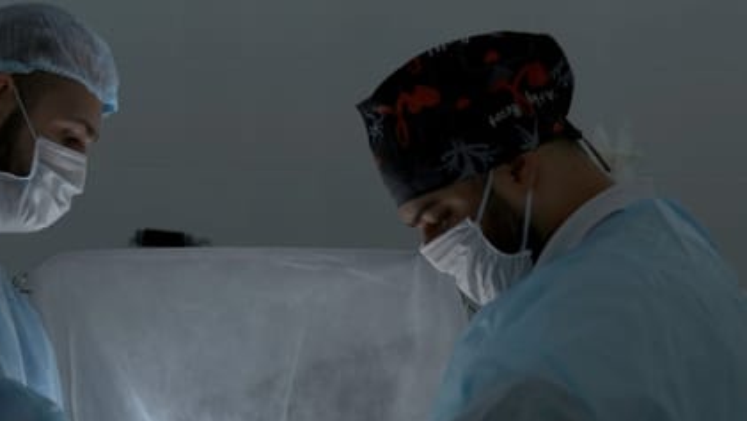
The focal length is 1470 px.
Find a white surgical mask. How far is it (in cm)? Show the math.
Location: (36, 185)
Edges: (4, 231), (62, 146)
Span in the image = sqrt((62 - 4)^2 + (231 - 146)^2) = 103 px
Actual span: about 11.5 cm
Distance from the camera = focal length * actual span / span in the image = 1470 * 11.5 / 103 = 164.1 cm
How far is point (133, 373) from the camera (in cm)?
181.6
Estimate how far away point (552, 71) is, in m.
1.57
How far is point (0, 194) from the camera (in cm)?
162.7
